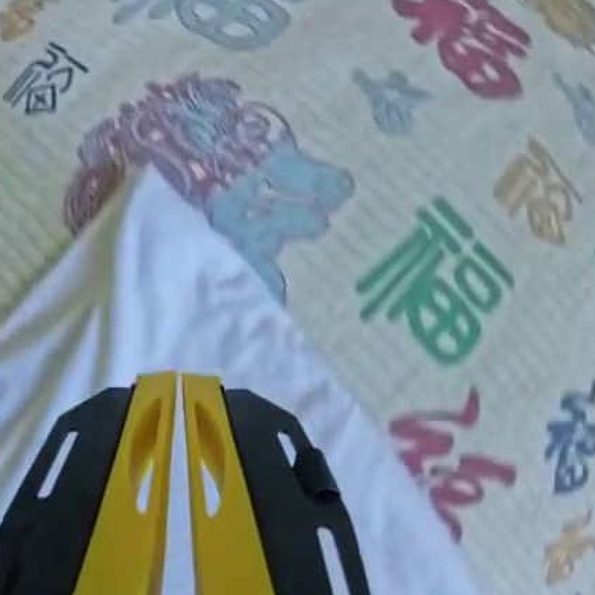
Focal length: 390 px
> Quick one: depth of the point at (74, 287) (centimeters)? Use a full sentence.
Looking through the camera, the point at (74, 287) is about 21.2 cm away.
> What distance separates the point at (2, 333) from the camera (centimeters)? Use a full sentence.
Seen from the camera, the point at (2, 333) lies at a depth of 20.1 cm.
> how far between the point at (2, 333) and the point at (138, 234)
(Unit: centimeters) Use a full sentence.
Measured in 3D, the distance from the point at (2, 333) to the point at (138, 234) is 11.1 cm.
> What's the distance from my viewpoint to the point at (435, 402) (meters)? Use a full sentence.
The point at (435, 402) sits 0.235 m from the camera.
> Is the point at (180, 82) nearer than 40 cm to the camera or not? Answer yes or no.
Yes
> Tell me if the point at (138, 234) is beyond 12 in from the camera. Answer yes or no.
No
